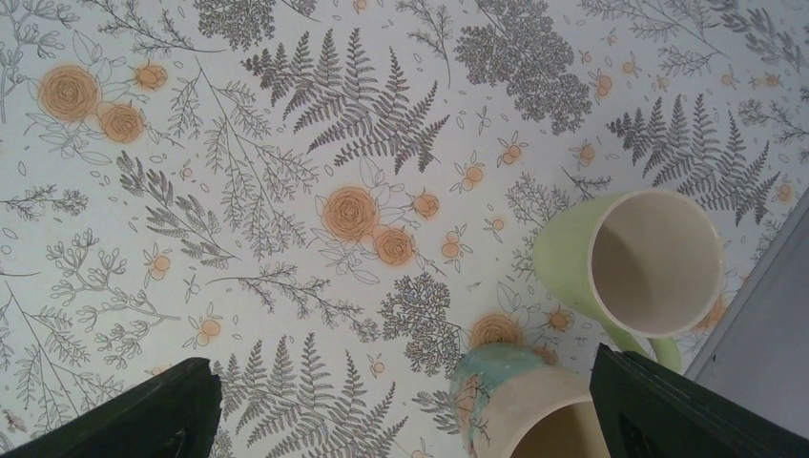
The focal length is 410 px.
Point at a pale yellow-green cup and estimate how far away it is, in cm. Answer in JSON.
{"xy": [628, 257], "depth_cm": 29.6}
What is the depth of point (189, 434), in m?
0.084
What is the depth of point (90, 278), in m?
0.285
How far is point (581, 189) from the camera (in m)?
0.325
